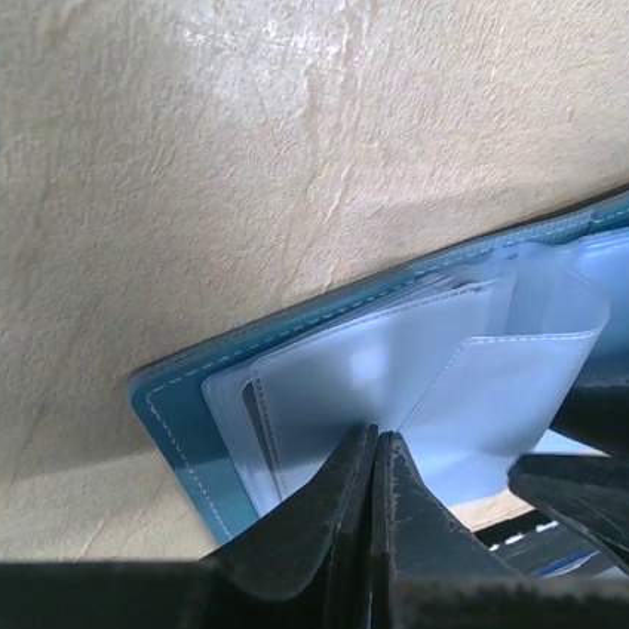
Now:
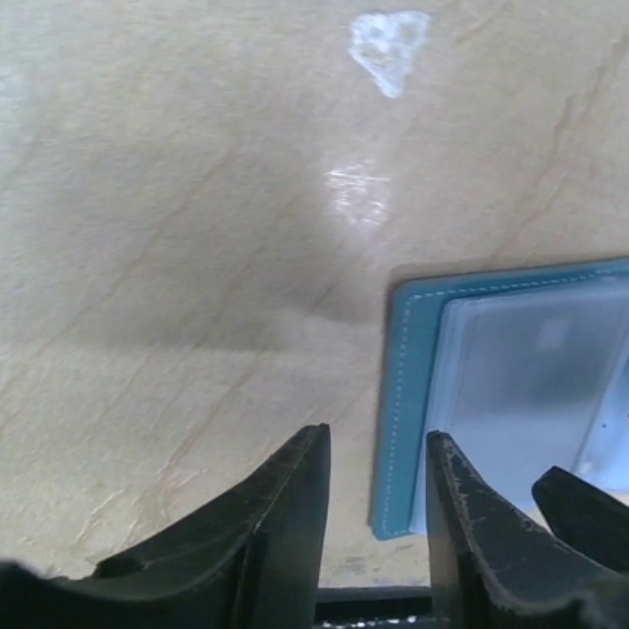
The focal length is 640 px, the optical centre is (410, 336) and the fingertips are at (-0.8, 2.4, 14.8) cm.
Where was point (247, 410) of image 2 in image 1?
[7, 549]
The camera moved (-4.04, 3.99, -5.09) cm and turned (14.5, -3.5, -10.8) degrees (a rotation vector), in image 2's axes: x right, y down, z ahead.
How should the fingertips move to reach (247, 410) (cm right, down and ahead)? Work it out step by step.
Same point in image 1: (7, 549)
Lens distortion: small
With the camera's turn undone = (7, 549) rotated by (-14.5, 3.5, 10.8) degrees = (-30, 649)
Disparity in x = -30 - 247 = -277 px
Pixels from centre = -30 - 410 = -440 px
Depth = (focal length × move right - pixels from centre × move ahead) / disparity = (640 × (-4.04) - (-440) × (-5.09)) / (-277) = (-2585.6 - 2239.6) / (-277) = -4825.2 / (-277) = 17.4 cm
Right of the camera = (x - centre x) × depth / focal length = (247 - 410) × 17.4 / 640 = -4.4 cm
Down from the camera = (y - centre y) × depth / focal length = (410 - 336) × 17.4 / 640 = 2.0 cm
From the fingertips = (right, down, depth) - fingertips = (-4.4, 2.0, 17.4) - (-0.8, 2.4, 14.8) = (-3.6, -0.4, 2.6) cm
Between the fingers? no
